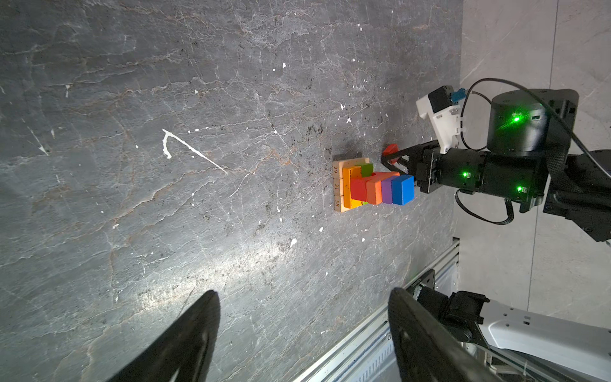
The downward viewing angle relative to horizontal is 51°.
